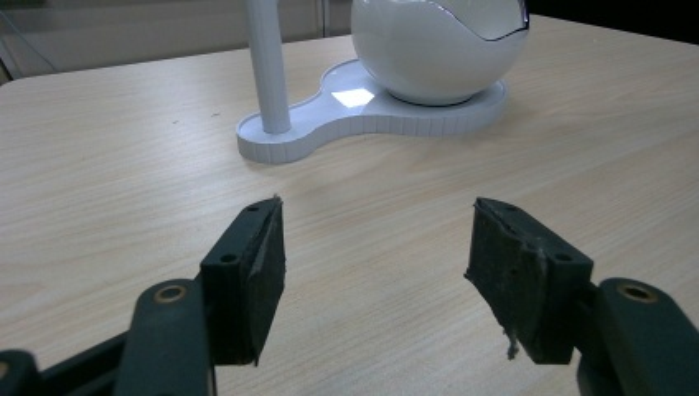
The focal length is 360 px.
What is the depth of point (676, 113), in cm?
30.7
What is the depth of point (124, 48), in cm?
127.7
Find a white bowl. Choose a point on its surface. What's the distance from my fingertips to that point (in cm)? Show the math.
Where the fingertips would meet: at (379, 221), depth ≈ 11.4 cm
White bowl: at (437, 47), depth ≈ 22.9 cm
Ahead = object depth − fingertip depth = 22.9 − 11.4 = 11.5 cm
Right of the fingertips ≈ 4.7 cm
Down from the fingertips ≈ -10.5 cm
Distance = √(ahead² + right² + down²) = √(11.5² + 4.7² + (-10.5)²) = 16.3 cm
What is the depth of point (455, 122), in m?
0.268
